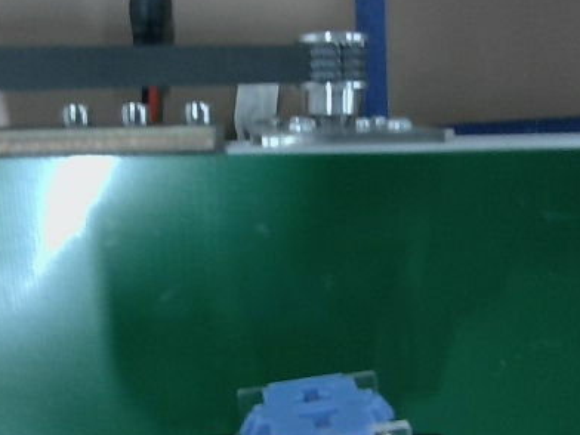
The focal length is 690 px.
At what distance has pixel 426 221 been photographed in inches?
6.51

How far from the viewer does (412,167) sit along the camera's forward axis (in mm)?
163

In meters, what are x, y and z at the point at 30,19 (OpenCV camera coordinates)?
(-0.082, -0.062, 0.214)

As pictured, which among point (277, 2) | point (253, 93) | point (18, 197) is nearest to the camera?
point (18, 197)

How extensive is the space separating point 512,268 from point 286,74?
0.249ft

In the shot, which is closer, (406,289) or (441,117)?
(406,289)

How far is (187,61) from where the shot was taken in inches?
6.72

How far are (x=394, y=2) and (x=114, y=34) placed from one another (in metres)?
0.091

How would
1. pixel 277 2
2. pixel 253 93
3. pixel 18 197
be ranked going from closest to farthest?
pixel 18 197, pixel 253 93, pixel 277 2

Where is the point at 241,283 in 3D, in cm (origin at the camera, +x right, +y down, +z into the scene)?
(-1.2, 1.6, 16.3)

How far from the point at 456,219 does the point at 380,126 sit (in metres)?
0.035

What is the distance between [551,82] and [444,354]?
11.5 centimetres

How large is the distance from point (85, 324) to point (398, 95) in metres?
0.130

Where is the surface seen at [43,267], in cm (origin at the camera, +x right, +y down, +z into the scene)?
(-5.7, 1.1, 15.7)

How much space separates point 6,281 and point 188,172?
0.049m

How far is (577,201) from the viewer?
16.9cm

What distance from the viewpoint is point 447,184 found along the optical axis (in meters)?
0.164

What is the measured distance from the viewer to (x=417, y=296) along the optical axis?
6.65 inches

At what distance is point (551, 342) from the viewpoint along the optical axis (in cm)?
17.5

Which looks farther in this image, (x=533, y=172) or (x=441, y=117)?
(x=441, y=117)

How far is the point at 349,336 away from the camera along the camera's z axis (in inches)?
6.65

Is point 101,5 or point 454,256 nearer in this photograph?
point 454,256

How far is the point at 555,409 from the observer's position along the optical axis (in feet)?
0.587
